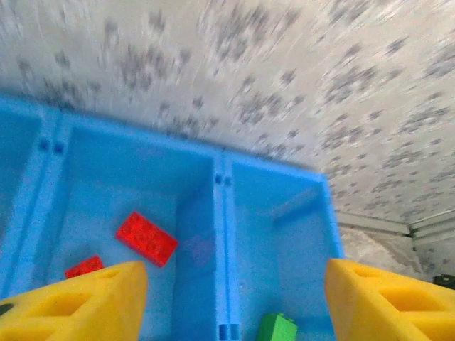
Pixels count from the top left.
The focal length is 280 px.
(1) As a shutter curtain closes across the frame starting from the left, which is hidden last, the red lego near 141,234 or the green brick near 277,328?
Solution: the green brick
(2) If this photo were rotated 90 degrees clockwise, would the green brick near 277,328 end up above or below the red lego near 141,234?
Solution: below
